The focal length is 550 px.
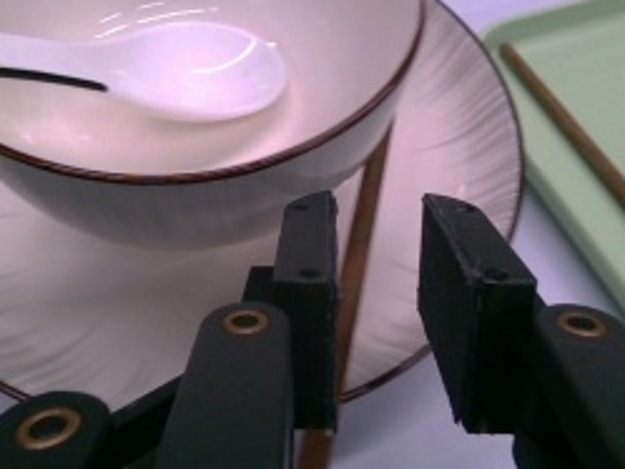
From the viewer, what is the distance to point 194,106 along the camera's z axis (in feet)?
0.54

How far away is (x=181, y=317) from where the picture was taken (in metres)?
0.15

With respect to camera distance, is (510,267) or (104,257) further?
(104,257)

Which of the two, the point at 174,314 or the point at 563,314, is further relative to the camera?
the point at 174,314

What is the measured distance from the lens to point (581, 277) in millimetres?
174

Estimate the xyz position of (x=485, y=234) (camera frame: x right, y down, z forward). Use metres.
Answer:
(0.027, 0.000, 0.085)

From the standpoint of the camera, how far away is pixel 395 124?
191 mm

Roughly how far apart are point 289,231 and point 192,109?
8.8 centimetres

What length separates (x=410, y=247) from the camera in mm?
167

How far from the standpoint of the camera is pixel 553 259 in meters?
0.18

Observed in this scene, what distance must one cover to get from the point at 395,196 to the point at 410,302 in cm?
4.2

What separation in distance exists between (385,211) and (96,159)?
89 millimetres

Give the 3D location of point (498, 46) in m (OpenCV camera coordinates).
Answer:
(0.075, -0.076, 0.217)

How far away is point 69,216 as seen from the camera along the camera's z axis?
0.11 meters

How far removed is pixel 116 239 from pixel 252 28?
0.09 meters

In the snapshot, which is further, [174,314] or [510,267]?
[174,314]

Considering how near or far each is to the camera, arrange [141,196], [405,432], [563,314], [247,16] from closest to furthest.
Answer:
[563,314] → [141,196] → [405,432] → [247,16]

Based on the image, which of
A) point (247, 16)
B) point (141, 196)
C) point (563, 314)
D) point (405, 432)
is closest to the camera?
point (563, 314)

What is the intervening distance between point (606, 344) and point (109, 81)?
12.0 centimetres

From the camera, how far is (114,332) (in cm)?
14.9

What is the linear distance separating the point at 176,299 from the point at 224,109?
59 mm

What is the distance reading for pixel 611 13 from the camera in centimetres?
23.0

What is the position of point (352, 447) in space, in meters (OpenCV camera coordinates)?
(0.011, 0.058, 0.147)
